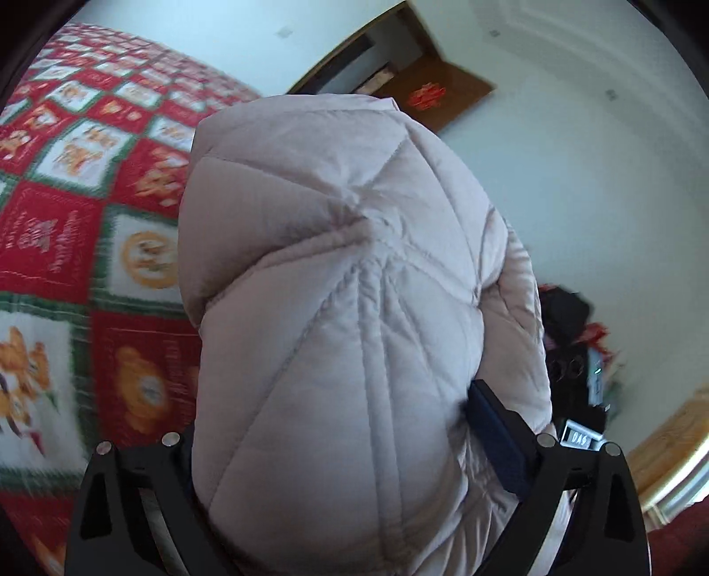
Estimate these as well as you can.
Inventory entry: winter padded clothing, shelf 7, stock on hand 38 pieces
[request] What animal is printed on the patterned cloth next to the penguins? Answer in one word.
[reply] Bears; there are no penguins to be seen on it.
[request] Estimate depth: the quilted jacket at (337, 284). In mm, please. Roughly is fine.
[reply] 77
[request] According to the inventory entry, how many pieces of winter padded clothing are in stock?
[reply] 38 pieces
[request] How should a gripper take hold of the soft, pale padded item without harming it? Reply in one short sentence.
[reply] Grip a thick fold of the fabric gently and lift slowly so it doesn't snag or tear.
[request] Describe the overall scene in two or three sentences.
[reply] A pale, quilted padded item fills the middle of the view, right by the dark jaws of a gripper. To the left is a red, white and green patchwork-patterned cloth with teddy bears on it. Behind are pale walls, a wooden-framed opening with a red decoration near it, and some dark items on the right.
